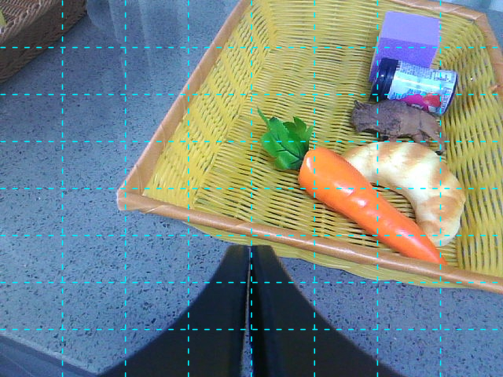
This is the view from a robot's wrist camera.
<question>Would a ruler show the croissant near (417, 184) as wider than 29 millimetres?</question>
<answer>Yes.</answer>
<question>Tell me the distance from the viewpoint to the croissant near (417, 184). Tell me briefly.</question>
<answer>The scene depth at the croissant near (417, 184) is 318 millimetres.</answer>
